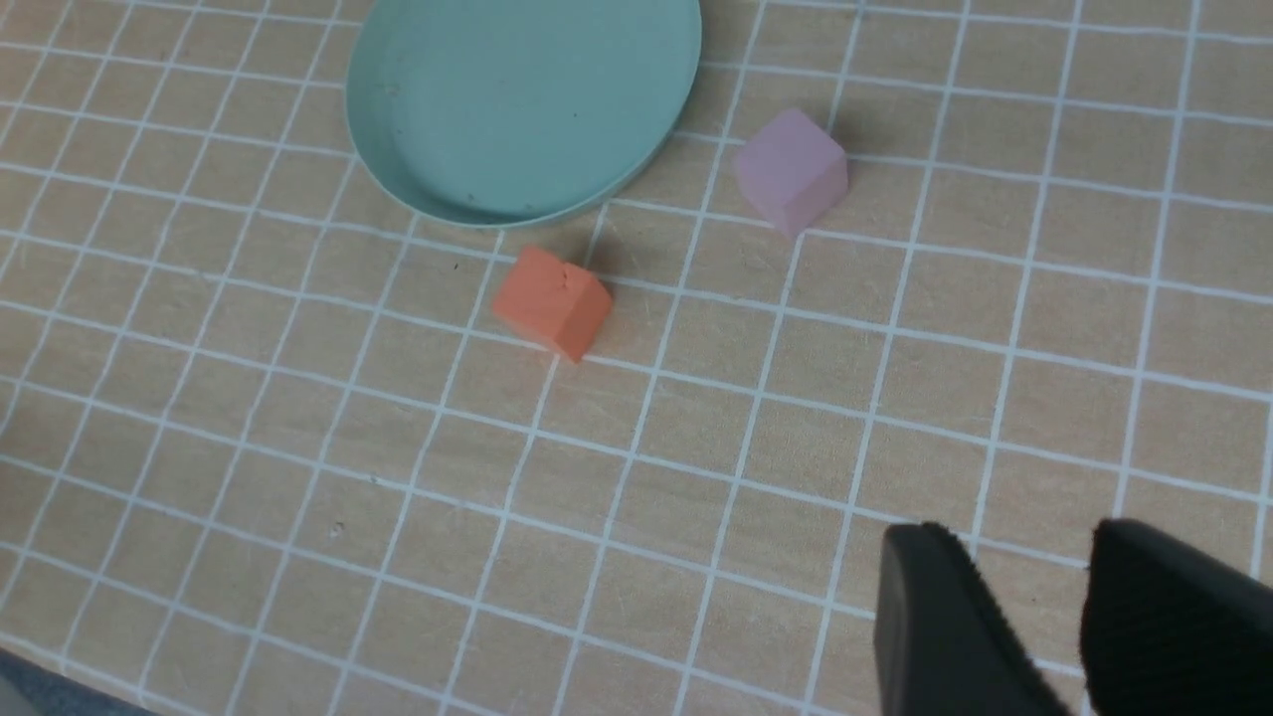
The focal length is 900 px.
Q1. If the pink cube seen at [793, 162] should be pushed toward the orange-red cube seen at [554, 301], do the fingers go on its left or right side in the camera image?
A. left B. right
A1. B

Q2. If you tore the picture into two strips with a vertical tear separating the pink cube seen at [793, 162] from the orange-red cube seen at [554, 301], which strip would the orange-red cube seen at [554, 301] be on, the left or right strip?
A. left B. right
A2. A

